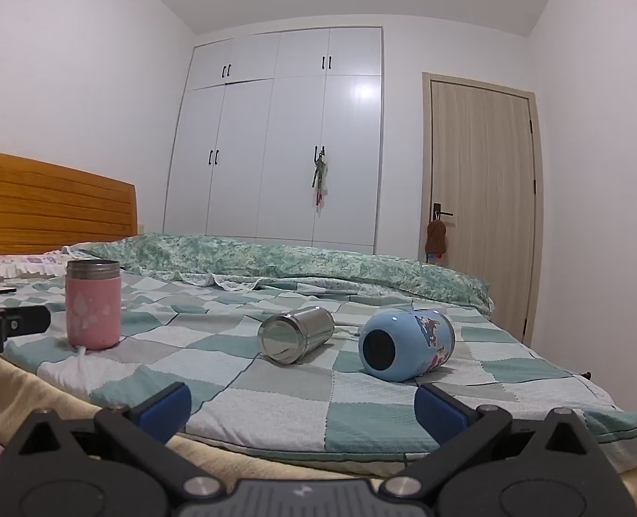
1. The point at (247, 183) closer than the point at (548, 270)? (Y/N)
N
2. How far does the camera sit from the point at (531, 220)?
around 2.12 meters
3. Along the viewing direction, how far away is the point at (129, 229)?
around 2.15 meters
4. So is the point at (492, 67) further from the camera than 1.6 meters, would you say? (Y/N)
Y
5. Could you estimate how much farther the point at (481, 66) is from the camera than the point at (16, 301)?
around 1.64 meters
